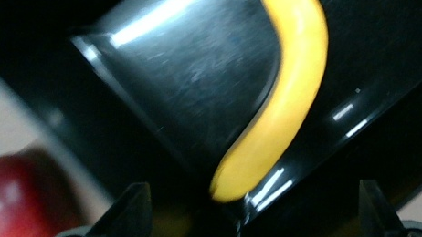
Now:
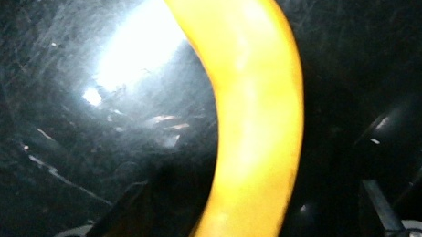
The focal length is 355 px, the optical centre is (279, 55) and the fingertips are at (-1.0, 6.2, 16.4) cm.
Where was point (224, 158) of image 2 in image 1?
[283, 77]
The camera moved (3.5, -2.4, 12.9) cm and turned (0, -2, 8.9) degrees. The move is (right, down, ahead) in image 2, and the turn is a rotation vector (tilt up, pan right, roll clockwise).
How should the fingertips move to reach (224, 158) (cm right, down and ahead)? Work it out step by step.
Match in image 1: (283, 77)
Lens distortion: small
With the camera's turn undone = (283, 77) rotated by (0, 2, -8.9) degrees = (299, 75)
Parallax in y = 75 - 158 = -83 px
Pixels from centre = 75 - 55 = 20 px
Depth = (focal length · move down - pixels from centre · move ahead) / parallax = (355 · (-2.4) - 20 · 12.9) / (-83) = (-852 - 258) / (-83) = -1110 / (-83) = 13.4 cm
Right of the camera = (x - centre x) · depth / focal length = (224 - 279) · 13.4 / 355 = -2.1 cm
Down from the camera = (y - centre y) · depth / focal length = (158 - 55) · 13.4 / 355 = 3.9 cm
From the fingertips = (right, down, depth) - fingertips = (-2.1, 3.9, 13.4) - (-1.0, 6.2, 16.4) = (-1.1, -2.3, -3.0) cm
Between the fingers? no
